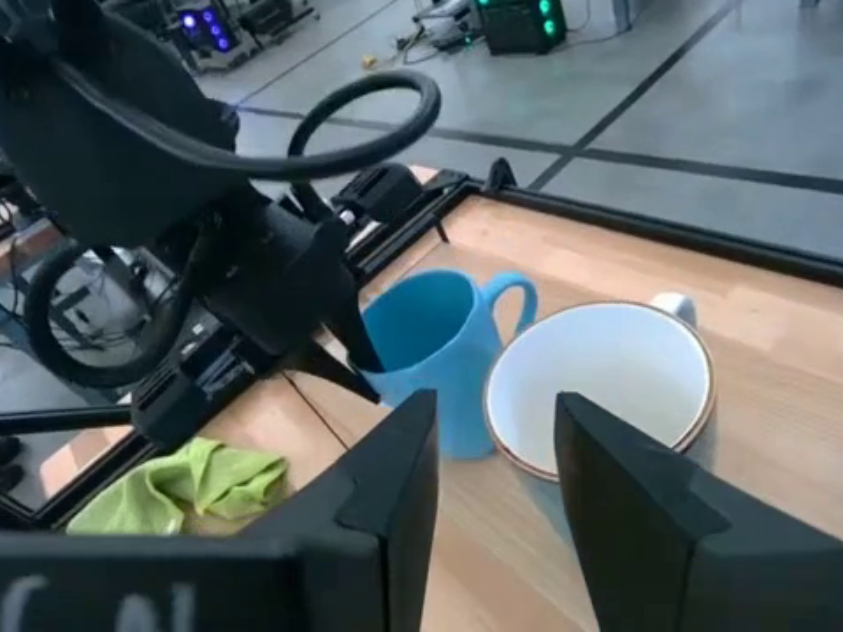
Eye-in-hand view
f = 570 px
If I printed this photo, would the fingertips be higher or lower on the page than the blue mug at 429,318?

Lower

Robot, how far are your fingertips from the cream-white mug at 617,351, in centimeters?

About 14.4 cm

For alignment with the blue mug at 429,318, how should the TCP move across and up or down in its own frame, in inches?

Left by 1.0 in; down by 3.2 in

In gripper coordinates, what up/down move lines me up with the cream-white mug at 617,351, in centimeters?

Down by 4.4 cm

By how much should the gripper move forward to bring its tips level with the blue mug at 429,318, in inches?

About 10.1 in

